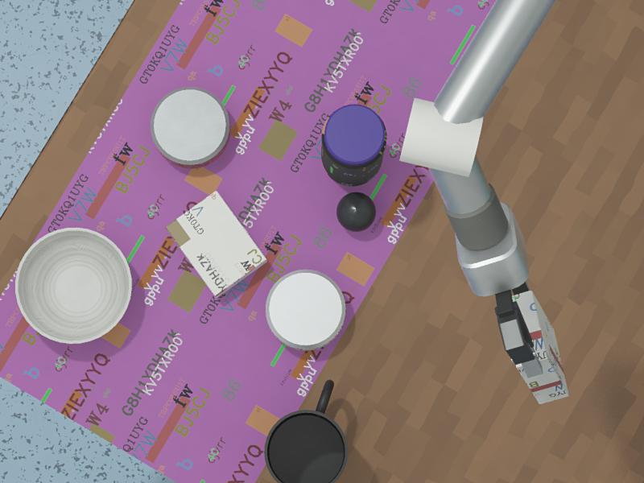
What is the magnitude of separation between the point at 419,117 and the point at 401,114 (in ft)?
1.792

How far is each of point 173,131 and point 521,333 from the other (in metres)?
0.580

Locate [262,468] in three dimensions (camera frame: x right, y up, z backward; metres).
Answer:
(-0.063, -0.243, -2.151)

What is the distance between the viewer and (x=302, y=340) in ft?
6.993

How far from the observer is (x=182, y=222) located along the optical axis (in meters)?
2.153

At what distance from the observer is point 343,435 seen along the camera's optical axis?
6.748 ft

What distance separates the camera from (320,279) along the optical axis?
7.017 ft

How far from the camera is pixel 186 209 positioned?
2182 mm

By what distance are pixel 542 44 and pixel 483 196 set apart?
54.4 cm

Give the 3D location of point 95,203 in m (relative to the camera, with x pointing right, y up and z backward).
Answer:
(-0.245, 0.041, -2.182)

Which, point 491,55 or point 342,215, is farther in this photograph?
point 342,215

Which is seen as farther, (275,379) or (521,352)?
(275,379)

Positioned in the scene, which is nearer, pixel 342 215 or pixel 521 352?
pixel 521 352

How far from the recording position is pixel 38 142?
2.987 m

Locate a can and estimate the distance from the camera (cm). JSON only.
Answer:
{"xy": [190, 127], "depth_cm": 215.7}

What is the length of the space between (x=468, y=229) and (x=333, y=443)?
0.504 metres

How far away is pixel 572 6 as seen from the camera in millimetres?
2209

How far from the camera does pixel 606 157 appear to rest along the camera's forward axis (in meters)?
2.191

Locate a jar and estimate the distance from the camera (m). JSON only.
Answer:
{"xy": [352, 145], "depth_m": 2.037}
